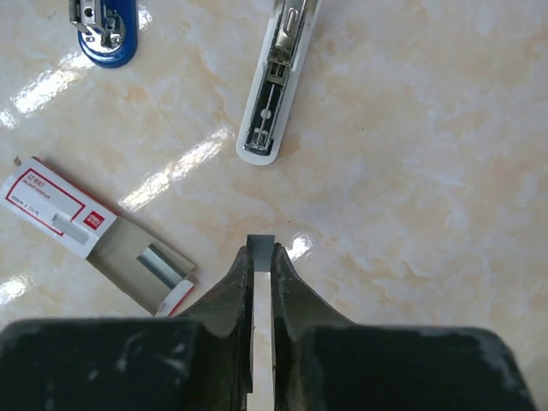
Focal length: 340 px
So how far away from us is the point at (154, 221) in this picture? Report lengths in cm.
I'd estimate 24.4 cm.
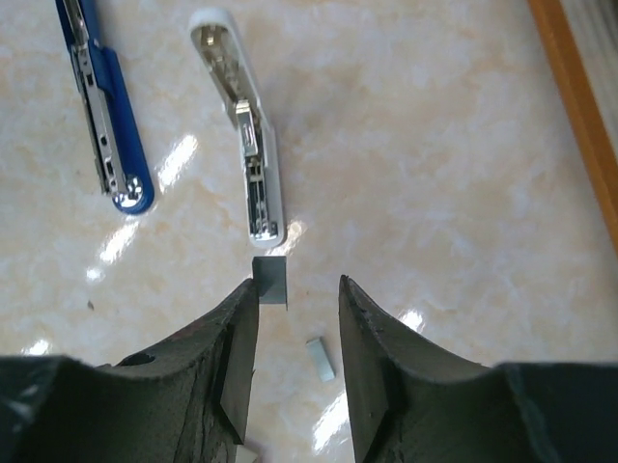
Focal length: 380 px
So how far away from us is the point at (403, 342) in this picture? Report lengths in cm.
I'd estimate 8.6 cm.
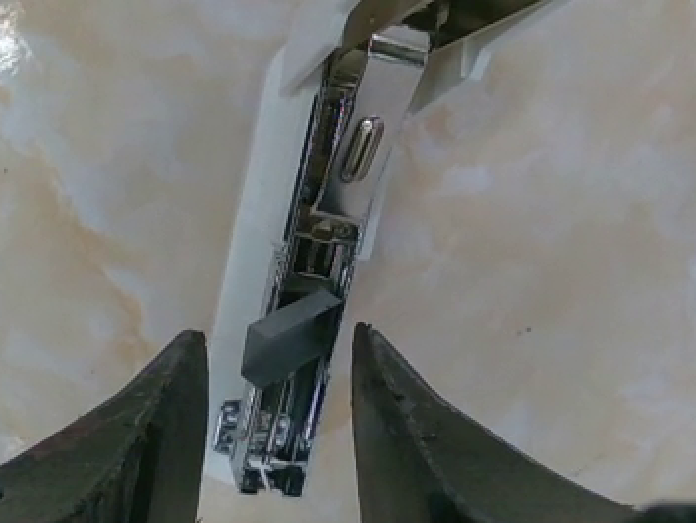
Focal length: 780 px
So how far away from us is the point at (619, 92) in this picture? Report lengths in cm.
I'd estimate 20.1 cm.
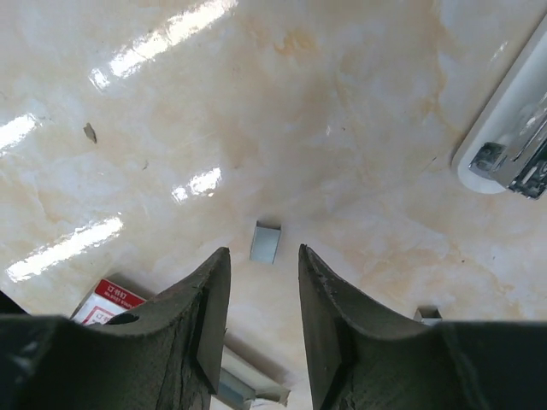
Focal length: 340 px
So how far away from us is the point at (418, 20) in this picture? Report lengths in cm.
I'd estimate 12.4 cm.
